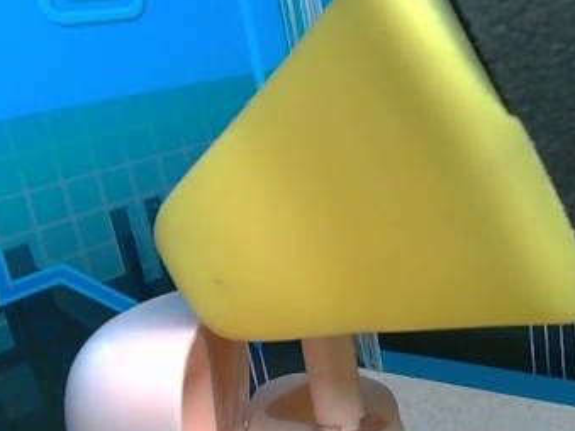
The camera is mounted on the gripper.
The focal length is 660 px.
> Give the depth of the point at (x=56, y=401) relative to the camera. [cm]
roughly 62.9 cm
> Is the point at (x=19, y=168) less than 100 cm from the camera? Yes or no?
yes
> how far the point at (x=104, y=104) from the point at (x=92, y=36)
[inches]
roughly 2.6 in
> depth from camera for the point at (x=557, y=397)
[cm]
roughly 71.7 cm
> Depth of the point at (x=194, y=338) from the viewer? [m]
roughly 0.066 m
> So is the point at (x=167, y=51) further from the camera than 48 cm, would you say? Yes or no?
yes
